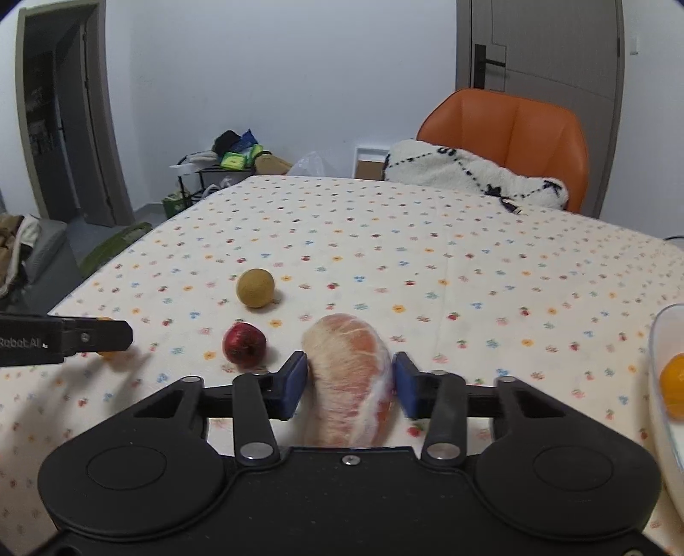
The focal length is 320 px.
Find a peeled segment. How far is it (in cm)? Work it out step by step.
Position in the image: (350, 365)
Edge pixels: (312, 381), (391, 379)
Apparent size = sqrt((391 - 312)**2 + (381 - 379)**2) = 79 px
Actual size ~ 3.4 cm
Depth = focal length * actual size / apparent size = 320 * 3.4 / 79 = 13.8 cm
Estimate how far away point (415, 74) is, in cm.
126.8
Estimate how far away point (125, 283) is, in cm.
23.7
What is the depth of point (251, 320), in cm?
20.1
